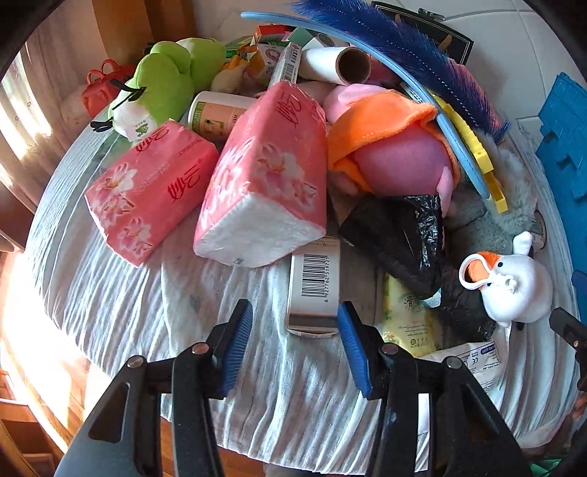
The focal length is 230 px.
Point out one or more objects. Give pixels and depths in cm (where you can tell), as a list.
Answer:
- green frog plush (161, 84): 17.0 cm
- black bag (407, 239): 12.0 cm
- barcode (314, 283)
- blue feather (400, 48)
- white cloth-covered table (110, 294): 15.2 cm

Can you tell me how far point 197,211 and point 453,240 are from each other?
0.704 ft

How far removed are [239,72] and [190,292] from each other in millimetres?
293

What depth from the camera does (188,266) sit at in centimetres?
15.8

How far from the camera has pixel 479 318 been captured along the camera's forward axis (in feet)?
0.357

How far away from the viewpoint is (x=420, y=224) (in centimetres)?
11.7

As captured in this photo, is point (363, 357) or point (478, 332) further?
point (478, 332)

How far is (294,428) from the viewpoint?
0.369 ft

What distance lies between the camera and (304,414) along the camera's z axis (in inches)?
4.61

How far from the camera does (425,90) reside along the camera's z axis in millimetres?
109

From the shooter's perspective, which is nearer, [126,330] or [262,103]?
[262,103]

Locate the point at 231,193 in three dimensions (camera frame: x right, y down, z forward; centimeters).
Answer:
(-2.6, -2.3, 9.1)

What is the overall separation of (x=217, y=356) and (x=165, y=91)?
0.268 metres

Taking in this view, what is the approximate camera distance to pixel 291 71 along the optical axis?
177mm

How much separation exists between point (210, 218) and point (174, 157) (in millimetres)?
83

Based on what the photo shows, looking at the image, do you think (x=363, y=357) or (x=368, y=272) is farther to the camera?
(x=368, y=272)

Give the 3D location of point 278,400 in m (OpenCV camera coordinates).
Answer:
(-0.009, 0.097, 0.121)

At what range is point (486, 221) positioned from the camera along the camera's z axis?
0.123 meters
